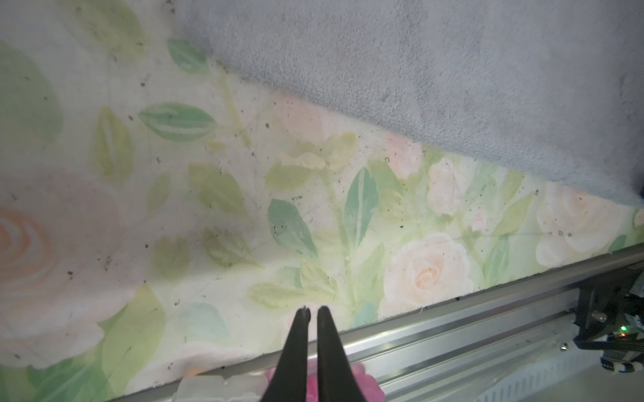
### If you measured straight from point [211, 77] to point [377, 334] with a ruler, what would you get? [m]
Estimated: 0.211 m.

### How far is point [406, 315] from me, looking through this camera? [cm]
It's about 19.2 cm away.

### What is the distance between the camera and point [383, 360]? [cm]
About 19.3 cm from the camera.

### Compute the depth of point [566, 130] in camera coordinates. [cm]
Its depth is about 19.9 cm.

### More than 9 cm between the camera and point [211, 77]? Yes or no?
yes

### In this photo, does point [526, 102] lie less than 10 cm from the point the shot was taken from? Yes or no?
no

